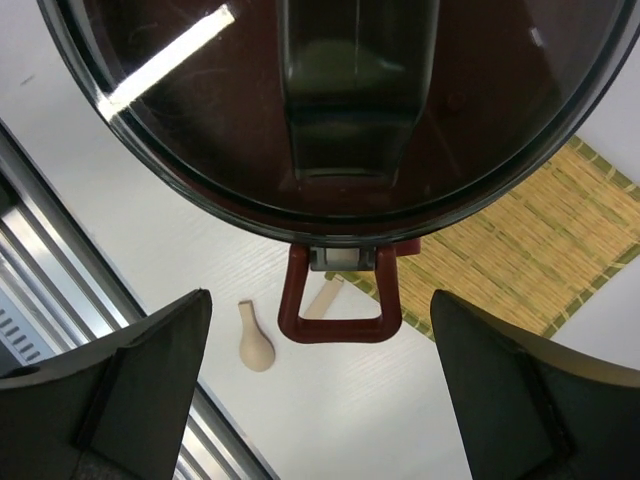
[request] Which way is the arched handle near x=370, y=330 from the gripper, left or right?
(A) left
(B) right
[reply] B
